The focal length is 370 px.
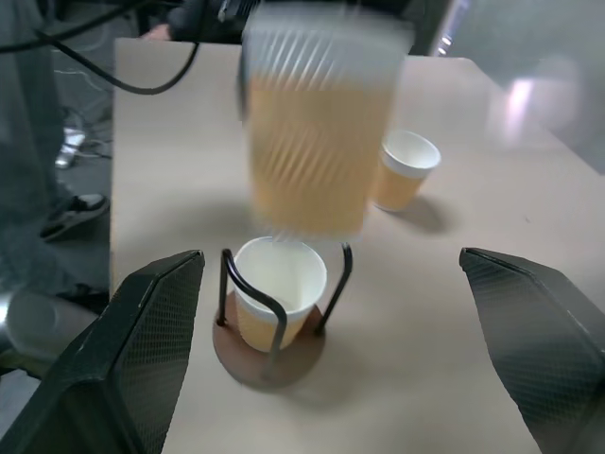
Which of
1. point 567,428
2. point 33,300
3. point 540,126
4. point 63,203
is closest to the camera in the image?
point 567,428

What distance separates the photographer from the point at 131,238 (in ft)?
1.234

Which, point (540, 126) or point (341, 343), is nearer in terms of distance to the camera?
point (341, 343)

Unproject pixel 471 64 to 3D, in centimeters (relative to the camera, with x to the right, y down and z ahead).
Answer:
(40.8, -38.2, 87.3)

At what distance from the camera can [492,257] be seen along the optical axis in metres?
0.089

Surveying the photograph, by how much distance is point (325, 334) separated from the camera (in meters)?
0.341

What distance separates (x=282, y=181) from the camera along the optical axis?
15.4 centimetres

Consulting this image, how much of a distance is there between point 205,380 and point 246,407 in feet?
0.127

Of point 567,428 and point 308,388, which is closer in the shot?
point 567,428

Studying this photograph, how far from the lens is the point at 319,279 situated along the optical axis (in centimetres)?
27.3

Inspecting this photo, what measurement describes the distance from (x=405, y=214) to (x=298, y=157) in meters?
0.359

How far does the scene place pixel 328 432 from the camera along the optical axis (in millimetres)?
291

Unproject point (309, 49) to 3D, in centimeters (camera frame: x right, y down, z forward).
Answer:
(0.4, -6.0, 12.5)

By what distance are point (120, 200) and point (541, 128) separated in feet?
2.524

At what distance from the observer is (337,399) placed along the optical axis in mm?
309

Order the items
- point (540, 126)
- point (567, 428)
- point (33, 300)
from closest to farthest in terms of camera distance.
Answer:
point (567, 428) → point (33, 300) → point (540, 126)

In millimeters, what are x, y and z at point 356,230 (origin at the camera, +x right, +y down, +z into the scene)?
(27, 1, 171)

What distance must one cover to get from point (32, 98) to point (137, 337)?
1.040 m

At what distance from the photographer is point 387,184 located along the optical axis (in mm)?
454

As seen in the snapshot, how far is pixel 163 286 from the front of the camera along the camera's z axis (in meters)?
0.075

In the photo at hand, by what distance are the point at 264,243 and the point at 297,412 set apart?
13.8cm

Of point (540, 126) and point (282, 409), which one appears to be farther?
point (540, 126)

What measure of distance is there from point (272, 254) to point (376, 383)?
147 mm
